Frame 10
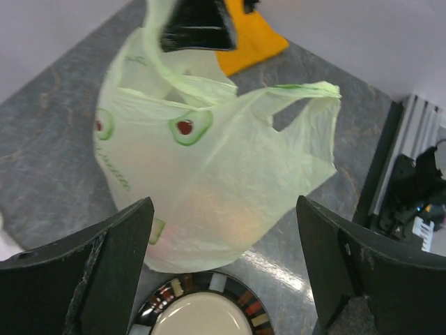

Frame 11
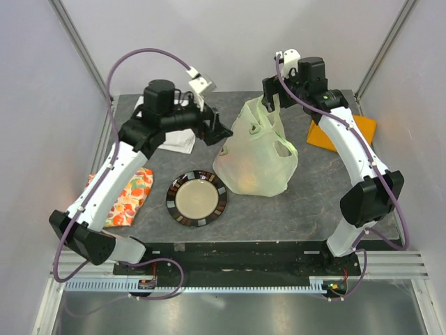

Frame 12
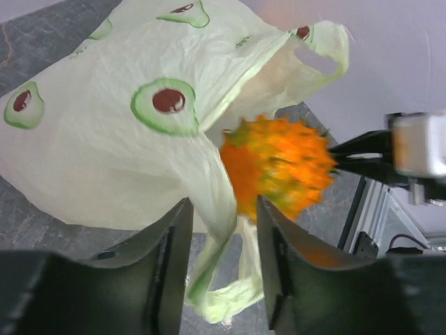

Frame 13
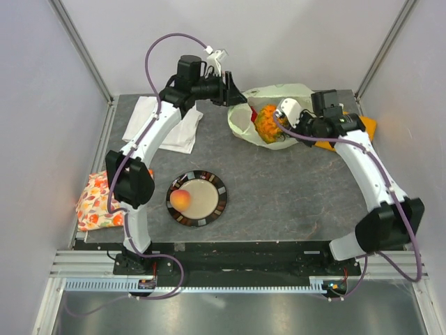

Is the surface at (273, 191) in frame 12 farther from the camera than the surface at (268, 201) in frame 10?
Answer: no
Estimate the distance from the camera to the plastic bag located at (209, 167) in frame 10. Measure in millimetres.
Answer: approx. 339 millimeters
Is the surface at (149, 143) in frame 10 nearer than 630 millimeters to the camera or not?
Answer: yes
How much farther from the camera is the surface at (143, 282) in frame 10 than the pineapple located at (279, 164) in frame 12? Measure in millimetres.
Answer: 230 millimeters
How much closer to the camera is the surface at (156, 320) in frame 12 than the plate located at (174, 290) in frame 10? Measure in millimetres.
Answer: 340 millimeters
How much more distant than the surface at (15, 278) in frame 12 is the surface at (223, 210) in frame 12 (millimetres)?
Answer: approx. 111 millimeters
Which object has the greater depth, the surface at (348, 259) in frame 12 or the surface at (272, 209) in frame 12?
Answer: the surface at (272, 209) in frame 12
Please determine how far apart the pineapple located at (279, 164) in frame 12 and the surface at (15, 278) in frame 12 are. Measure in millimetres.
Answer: approx. 189 millimeters
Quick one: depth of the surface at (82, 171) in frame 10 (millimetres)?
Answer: approx. 494 millimeters
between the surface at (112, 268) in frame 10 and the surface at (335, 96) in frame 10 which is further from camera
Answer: the surface at (335, 96) in frame 10
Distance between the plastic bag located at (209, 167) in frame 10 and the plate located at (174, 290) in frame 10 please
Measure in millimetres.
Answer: approx. 216 millimeters
